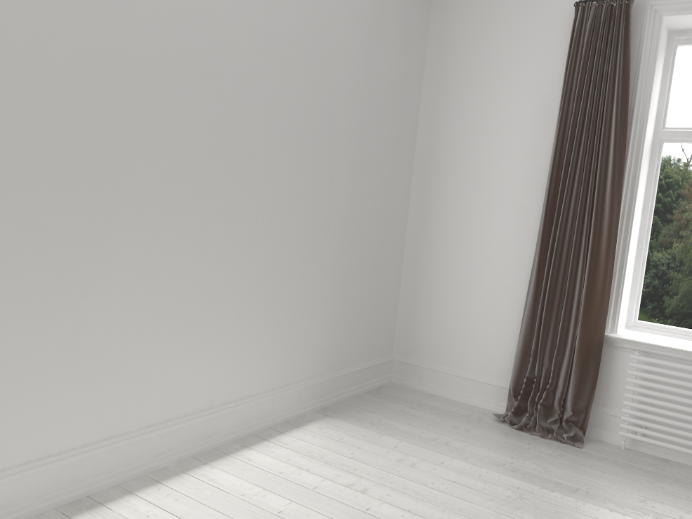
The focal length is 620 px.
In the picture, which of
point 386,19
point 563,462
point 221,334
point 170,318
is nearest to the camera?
point 170,318

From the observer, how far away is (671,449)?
3683mm

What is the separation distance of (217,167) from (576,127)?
227cm

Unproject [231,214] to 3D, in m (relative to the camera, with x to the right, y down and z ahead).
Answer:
(-0.57, -0.22, 3.11)

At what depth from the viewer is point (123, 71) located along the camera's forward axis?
250 centimetres

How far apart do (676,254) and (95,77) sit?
352 cm

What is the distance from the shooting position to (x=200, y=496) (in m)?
2.68

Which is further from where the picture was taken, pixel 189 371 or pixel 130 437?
pixel 189 371

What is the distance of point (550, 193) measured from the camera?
3.95m

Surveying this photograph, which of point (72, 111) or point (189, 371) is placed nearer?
point (72, 111)

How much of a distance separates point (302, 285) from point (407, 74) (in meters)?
1.74

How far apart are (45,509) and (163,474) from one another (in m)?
0.54

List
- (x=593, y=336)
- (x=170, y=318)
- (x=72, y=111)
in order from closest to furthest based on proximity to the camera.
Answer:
(x=72, y=111) < (x=170, y=318) < (x=593, y=336)

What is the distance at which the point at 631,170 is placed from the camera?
3.80 metres

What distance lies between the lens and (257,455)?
316 centimetres

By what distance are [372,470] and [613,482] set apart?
4.22 feet

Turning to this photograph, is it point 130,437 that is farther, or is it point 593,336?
point 593,336

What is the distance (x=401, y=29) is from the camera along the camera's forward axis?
4.21m

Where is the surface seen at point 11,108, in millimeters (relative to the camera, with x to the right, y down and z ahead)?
(-1152, -521, 2152)

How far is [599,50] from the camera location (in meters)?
3.77

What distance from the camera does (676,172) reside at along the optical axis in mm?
3970

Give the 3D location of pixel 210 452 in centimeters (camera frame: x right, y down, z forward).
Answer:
(-68, 98, 314)

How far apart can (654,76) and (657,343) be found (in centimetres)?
160
